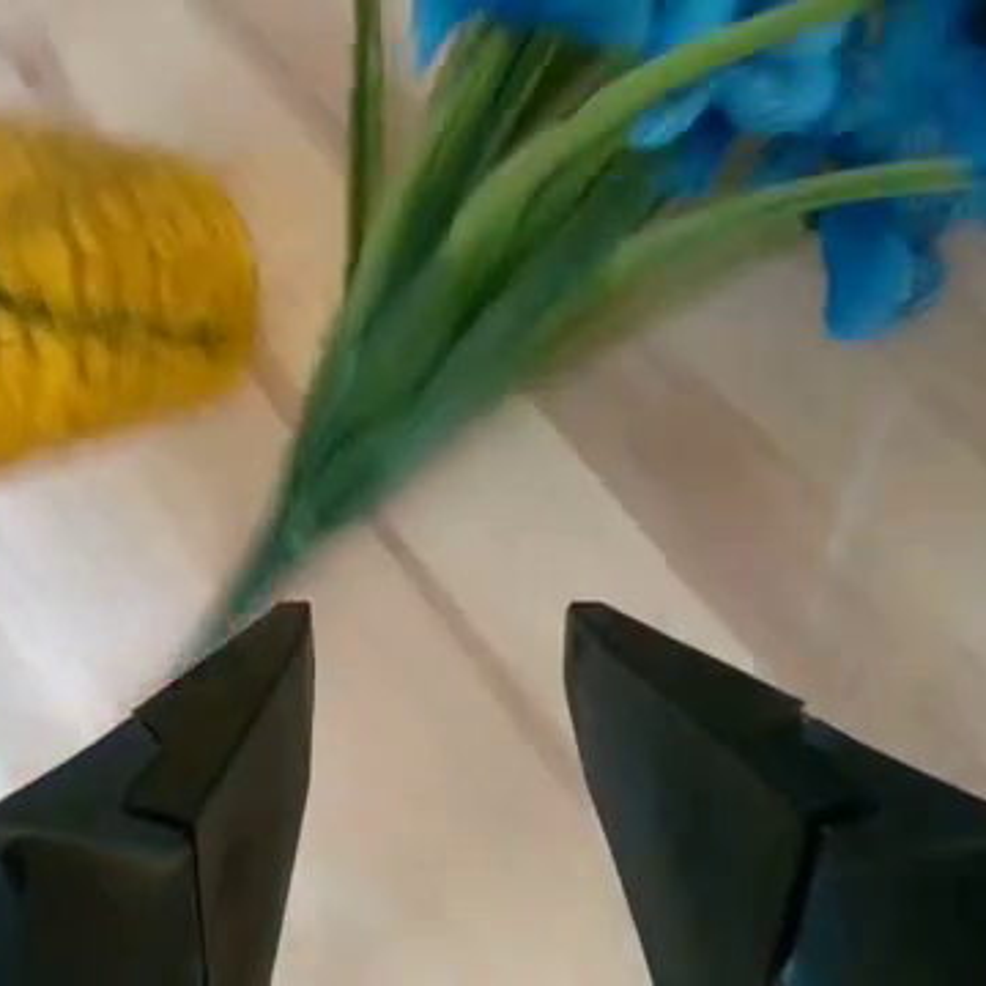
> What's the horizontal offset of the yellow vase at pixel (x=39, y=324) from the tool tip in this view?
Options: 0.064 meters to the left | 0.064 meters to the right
0.064 meters to the left
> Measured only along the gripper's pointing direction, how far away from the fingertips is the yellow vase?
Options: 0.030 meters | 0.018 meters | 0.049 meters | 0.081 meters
0.049 meters
